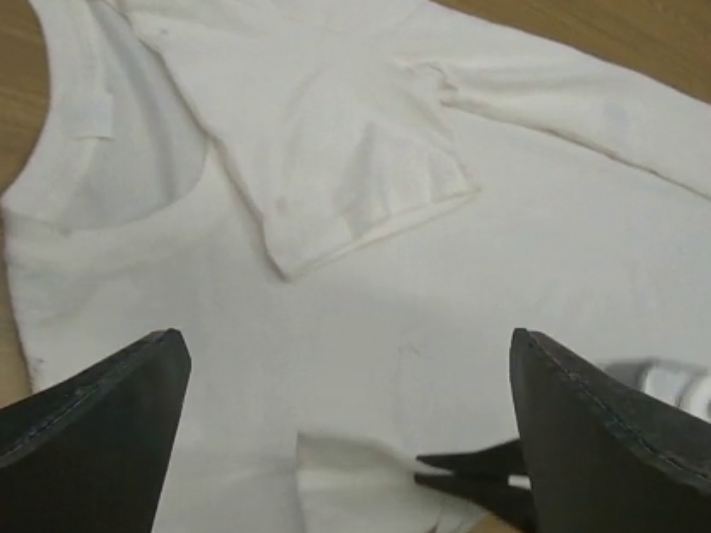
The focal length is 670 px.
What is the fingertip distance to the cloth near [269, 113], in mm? 310
